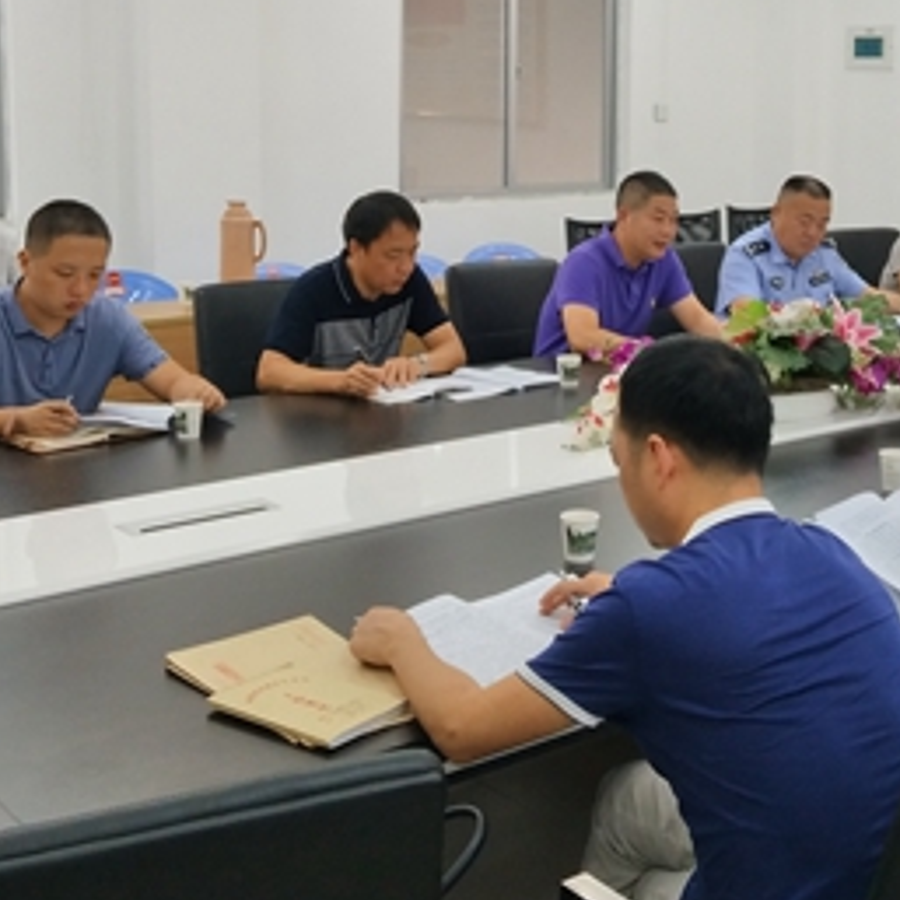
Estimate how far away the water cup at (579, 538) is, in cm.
273.5
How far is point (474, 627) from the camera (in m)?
2.50
